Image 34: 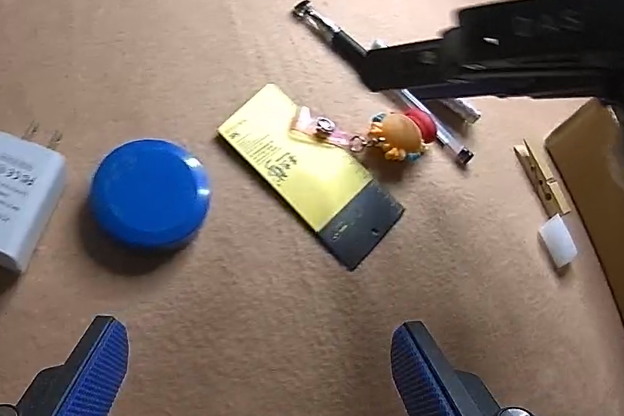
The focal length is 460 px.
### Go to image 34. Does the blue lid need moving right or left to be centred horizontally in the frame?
right

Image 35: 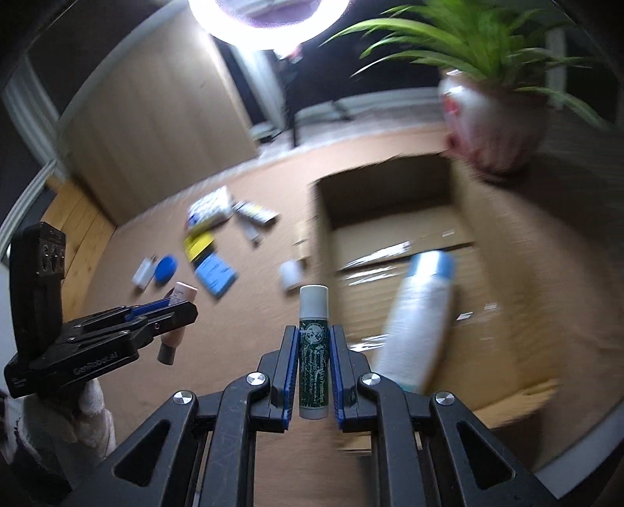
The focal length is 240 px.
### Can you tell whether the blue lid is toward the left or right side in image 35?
right

